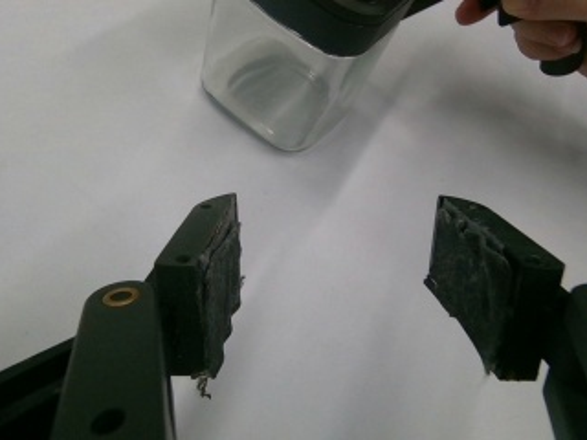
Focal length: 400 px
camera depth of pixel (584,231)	25.4 cm
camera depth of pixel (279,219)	18.4 cm
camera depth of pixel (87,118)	18.1 cm
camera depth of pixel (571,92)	35.6 cm
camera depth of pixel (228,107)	20.4 cm
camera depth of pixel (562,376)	6.8 cm
